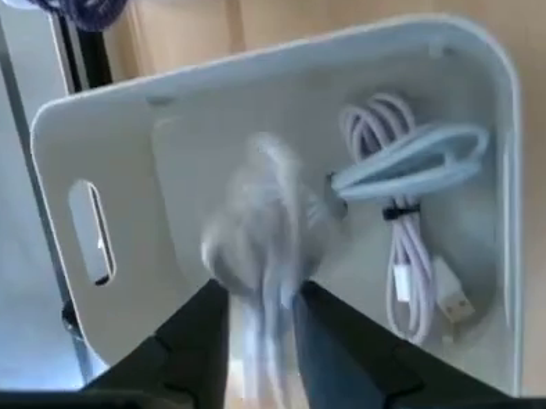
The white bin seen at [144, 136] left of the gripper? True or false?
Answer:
true
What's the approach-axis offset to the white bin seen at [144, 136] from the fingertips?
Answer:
15.3 centimetres
